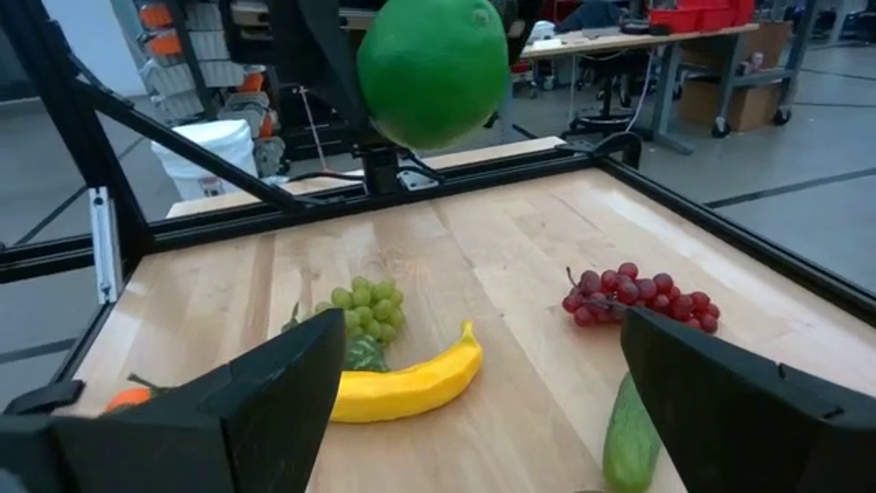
[request] Does moving the gripper forward 100 mm result in the fingertips passing the banana? (Y/N)
[reply] N
[request] If someone dragged the banana to the green fruit located at (433,49), would that drag bring the object closer to the camera or farther from it?
[reply] closer
[request] Does the green fruit located at (433,49) need to move down or up in the image so that it reaches the banana?
[reply] down
[request] Seen in this image, does the green fruit located at (433,49) lie left or right of the gripper?
[reply] left
[request] Tell me: which way should the gripper move sideways to avoid the banana, left or right?
[reply] right
